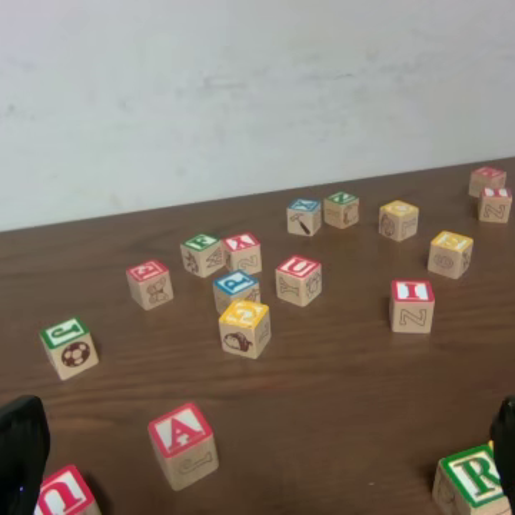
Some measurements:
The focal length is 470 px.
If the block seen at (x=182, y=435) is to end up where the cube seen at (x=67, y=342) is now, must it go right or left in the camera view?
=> left
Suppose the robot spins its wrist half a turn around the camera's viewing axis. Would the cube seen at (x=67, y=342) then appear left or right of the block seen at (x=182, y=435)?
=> right
